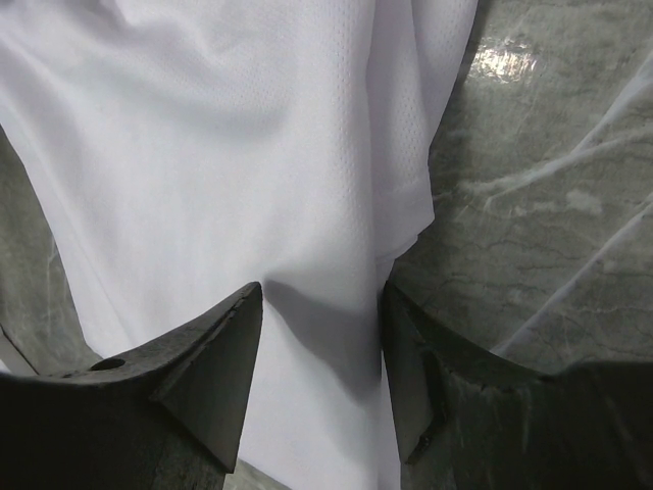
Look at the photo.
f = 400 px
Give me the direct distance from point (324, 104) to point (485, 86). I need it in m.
Roughly 0.046 metres
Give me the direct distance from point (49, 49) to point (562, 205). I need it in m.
Roughly 0.208 metres
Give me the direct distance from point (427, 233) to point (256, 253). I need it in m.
Roughly 0.062 metres
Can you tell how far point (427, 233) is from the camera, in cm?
Roughly 13.6 centimetres
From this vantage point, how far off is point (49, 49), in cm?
Roughly 17.0 centimetres
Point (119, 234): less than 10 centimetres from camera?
No
